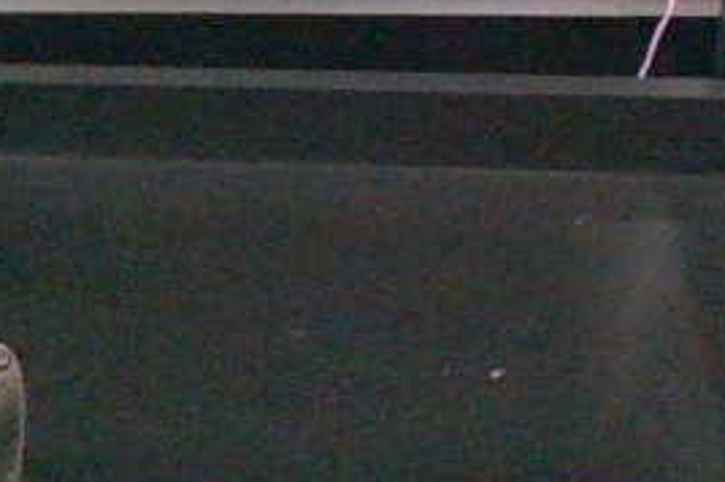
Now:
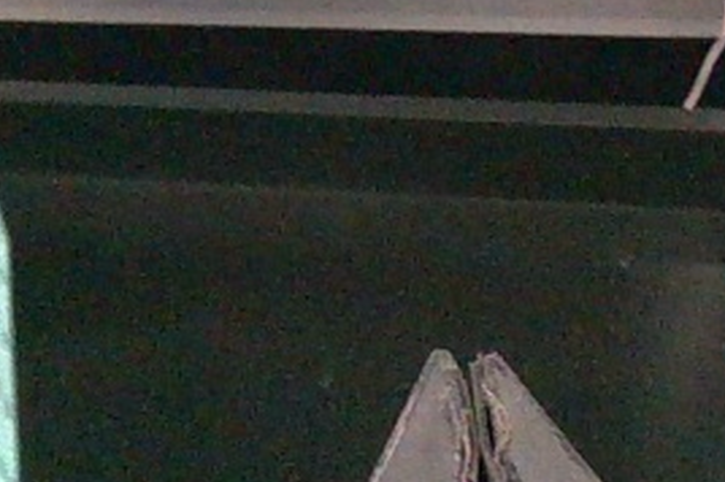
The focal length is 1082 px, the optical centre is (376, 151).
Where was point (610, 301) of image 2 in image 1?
[566, 256]
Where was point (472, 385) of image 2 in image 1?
on the gripper
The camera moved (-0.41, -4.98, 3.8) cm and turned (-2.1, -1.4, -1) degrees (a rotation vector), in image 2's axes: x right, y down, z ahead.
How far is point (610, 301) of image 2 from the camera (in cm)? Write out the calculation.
Same point in image 1: (566, 256)
Lens distortion: small
With the camera's turn undone = (566, 256) rotated by (2.1, 1.4, 1) degrees = (591, 220)
Shift in y = 220 − 301 = -81 px
Pixels from centre = 220 − 151 = 69 px
Depth = (focal length × move down − pixels from centre × move ahead) / shift = (1082 × (-4.98) − 69 × 3.8) / (-81) = (-5388.36 − 262.2) / (-81) = -5650.56 / (-81) = 69.8 cm
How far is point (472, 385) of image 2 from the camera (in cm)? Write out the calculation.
Same point in image 1: it moves with the camera, so can't triangulate
Estimated depth ≈ 9.2 cm
